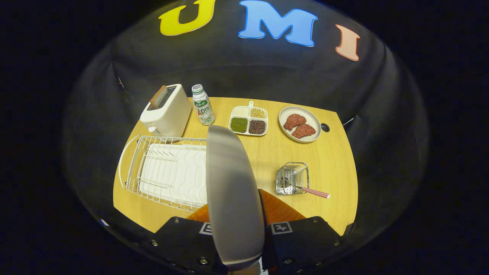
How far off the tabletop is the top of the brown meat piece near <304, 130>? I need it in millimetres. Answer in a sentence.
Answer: Its top is 22 mm up.
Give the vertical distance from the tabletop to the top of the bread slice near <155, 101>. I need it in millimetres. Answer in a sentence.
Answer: Its top is 192 mm up.
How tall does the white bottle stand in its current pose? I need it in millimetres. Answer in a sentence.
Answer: It's 196 mm tall.
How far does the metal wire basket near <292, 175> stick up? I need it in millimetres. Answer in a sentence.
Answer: I'd say 81 mm.
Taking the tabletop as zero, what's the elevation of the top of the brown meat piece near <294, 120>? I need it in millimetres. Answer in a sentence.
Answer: It reaches 23 mm.
